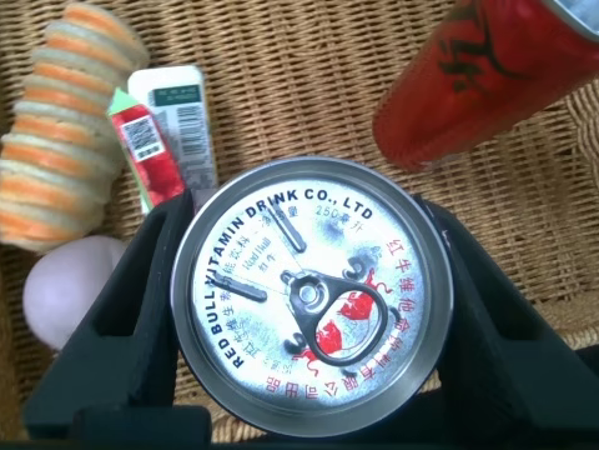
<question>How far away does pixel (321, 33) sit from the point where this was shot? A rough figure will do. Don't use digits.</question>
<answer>Twenty-eight centimetres</answer>
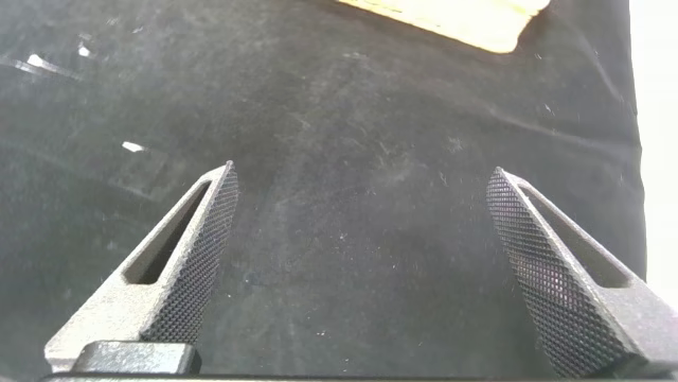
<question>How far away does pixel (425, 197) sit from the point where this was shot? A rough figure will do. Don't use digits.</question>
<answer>Thirty-three centimetres</answer>
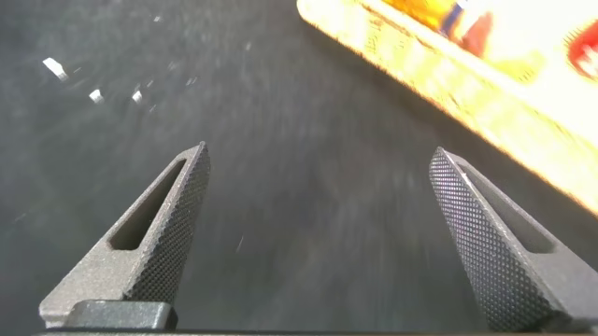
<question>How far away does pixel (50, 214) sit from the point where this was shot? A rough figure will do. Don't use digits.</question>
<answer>Twenty-eight centimetres</answer>
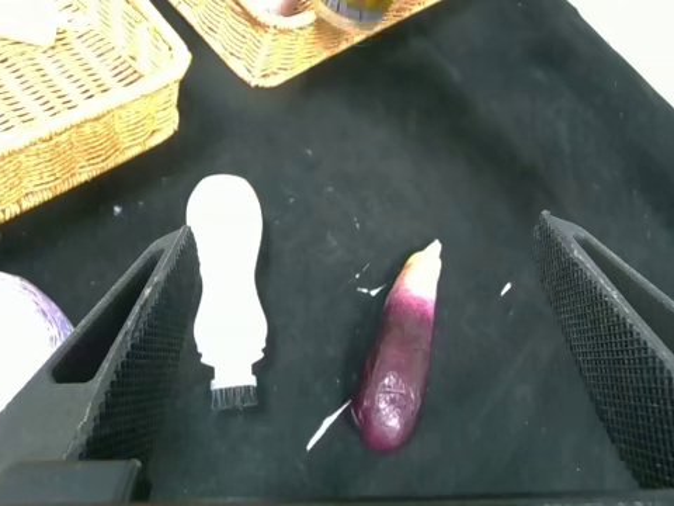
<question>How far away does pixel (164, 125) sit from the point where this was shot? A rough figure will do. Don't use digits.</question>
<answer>Thirty-two centimetres</answer>
